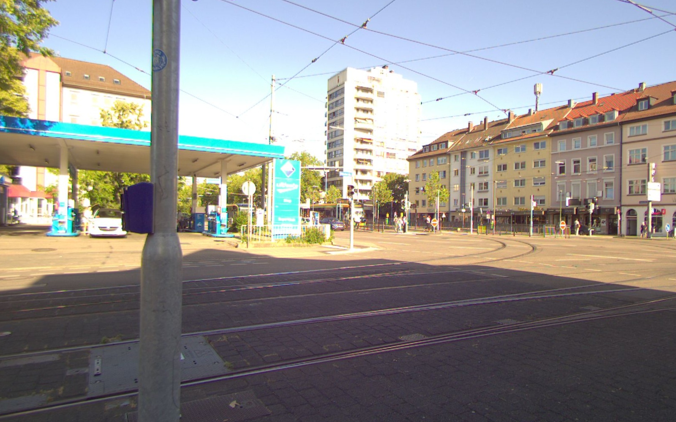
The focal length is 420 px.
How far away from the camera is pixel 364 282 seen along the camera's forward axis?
8.57m

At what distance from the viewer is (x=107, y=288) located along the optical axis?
7.32 meters

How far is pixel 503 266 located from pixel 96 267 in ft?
36.2

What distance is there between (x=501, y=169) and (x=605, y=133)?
55.7 feet

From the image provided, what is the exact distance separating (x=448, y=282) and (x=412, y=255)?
5.86m

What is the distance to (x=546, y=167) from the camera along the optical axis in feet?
208

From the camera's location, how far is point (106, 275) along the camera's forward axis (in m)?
9.24

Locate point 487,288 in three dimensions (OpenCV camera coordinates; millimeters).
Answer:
(2785, 1398, 7709)

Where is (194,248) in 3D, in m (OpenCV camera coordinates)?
(-5.48, 1.39, 15.99)

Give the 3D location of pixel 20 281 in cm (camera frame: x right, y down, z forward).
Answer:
(-618, 132, 816)

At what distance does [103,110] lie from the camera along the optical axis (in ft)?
168

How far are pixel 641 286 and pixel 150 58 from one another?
982 cm

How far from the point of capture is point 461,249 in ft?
57.2

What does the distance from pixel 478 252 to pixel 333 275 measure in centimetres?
863

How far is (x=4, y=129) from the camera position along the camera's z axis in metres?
18.2

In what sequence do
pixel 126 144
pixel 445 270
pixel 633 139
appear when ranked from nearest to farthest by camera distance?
pixel 445 270 < pixel 126 144 < pixel 633 139

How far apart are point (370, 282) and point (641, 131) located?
58.7 meters

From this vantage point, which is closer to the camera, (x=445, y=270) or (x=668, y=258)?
(x=445, y=270)

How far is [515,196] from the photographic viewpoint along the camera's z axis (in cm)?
6845

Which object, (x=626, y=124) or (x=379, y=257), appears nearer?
(x=379, y=257)

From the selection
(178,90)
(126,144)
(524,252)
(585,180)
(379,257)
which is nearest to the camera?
(178,90)

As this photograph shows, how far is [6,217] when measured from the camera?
37958 mm

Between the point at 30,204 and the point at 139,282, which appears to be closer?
the point at 139,282
